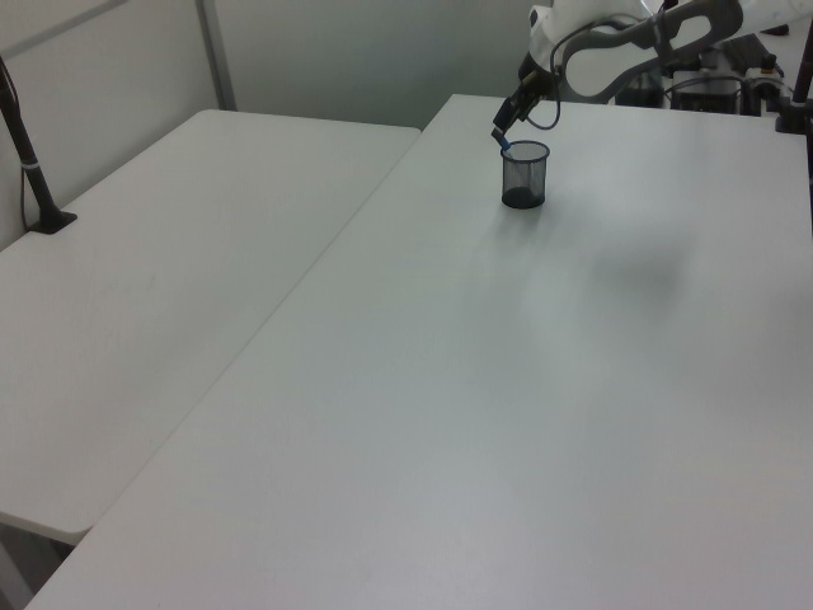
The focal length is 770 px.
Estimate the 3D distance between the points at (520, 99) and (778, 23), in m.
0.421
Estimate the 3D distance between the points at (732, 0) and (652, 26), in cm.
10.0
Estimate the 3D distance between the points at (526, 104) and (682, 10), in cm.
36.2
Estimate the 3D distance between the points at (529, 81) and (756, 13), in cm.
38.8
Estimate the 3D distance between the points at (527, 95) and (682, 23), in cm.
33.5
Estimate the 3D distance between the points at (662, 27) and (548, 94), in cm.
29.4
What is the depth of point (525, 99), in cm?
129.5
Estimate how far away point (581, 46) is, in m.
1.085
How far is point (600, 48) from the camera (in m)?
1.067
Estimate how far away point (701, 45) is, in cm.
99.8
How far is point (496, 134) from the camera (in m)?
1.366
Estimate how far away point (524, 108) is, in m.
1.320
